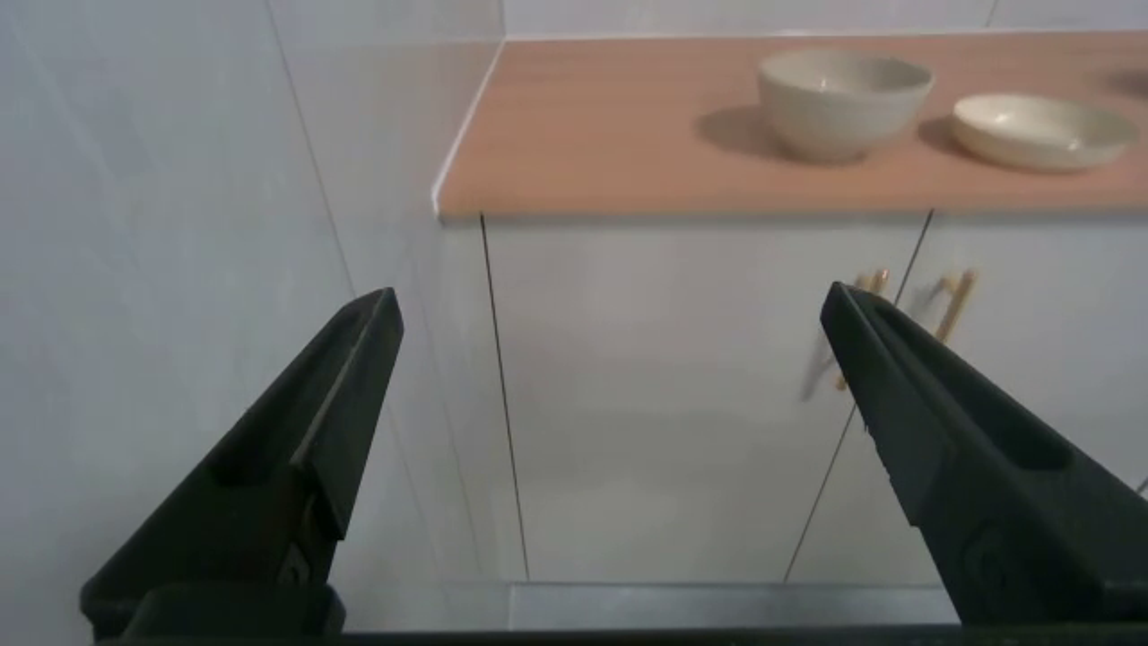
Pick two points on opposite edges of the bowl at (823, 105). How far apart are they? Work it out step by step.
Actual size ≈ 12.7 cm
Endpoints: (761, 105), (922, 105)
Size in pixels = 922 − 761 = 161 px
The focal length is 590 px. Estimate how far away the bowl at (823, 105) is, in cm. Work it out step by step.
Distance from the camera = focal length × actual size / size in pixels = 590 × 12.7 / 161 = 46.5 cm
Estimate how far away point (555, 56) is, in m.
0.830
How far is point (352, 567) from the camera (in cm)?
29.1
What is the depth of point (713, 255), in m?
0.512
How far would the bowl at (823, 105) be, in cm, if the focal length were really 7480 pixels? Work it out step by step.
Distance from the camera = focal length × actual size / size in pixels = 7480 × 12.7 / 161 = 590.0 cm
